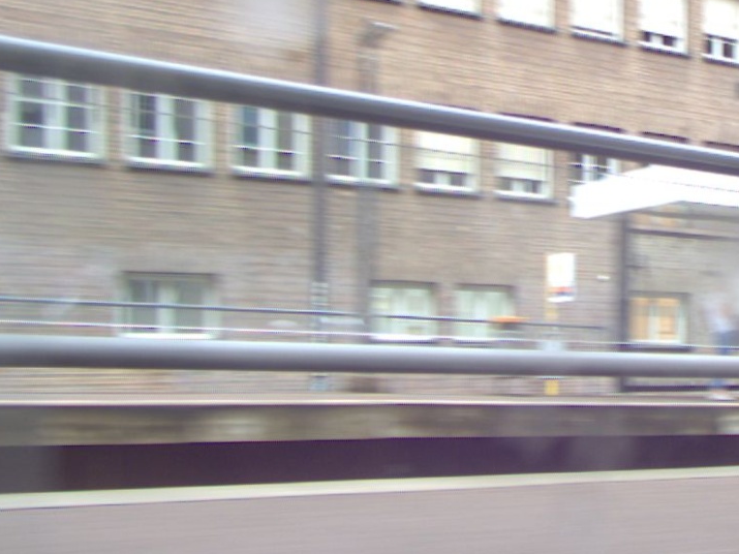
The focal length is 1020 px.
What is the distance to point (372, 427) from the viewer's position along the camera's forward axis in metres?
10.0

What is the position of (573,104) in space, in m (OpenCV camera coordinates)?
(0.39, -0.32, 1.93)

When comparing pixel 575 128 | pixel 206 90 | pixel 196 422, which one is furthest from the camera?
pixel 196 422

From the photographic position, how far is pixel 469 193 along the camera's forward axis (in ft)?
66.2

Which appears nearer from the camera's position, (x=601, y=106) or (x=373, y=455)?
(x=601, y=106)

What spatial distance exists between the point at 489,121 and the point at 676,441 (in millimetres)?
11015

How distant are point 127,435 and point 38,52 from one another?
8069 mm

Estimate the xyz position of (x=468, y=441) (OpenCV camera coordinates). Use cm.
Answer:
(111, 175, 1118)

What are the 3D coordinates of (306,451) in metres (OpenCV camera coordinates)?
(-0.61, 1.71, 10.58)

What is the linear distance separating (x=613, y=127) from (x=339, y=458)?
29.7 feet

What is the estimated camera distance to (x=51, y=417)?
915cm

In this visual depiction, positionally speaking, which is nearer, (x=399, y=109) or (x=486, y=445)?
(x=399, y=109)

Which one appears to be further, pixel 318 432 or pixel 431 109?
pixel 318 432

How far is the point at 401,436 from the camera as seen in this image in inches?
429

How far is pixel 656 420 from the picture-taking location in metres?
11.2

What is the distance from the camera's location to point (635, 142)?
1999 millimetres

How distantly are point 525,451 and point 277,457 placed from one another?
285cm

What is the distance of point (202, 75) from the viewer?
5.73ft

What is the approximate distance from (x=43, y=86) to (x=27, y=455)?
8.72 metres

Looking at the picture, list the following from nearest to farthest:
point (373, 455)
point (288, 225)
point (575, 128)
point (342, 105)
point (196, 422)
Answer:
1. point (342, 105)
2. point (575, 128)
3. point (196, 422)
4. point (373, 455)
5. point (288, 225)

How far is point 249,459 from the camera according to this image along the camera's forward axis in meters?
10.4

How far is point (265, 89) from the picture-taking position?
1.79 meters

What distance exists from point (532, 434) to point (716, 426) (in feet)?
7.33
